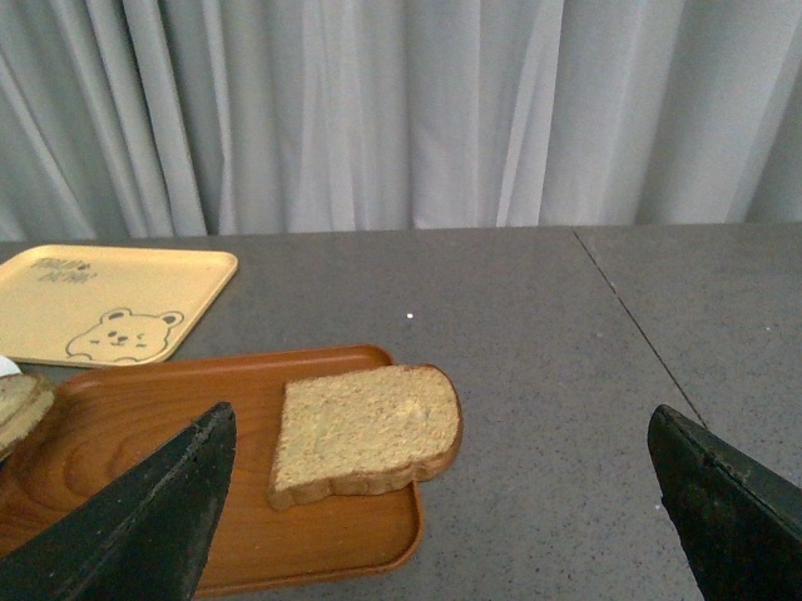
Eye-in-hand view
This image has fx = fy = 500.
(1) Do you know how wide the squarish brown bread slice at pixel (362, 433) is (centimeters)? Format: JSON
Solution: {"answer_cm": 13.9}
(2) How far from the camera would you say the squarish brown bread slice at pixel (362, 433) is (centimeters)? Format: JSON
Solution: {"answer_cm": 37.1}
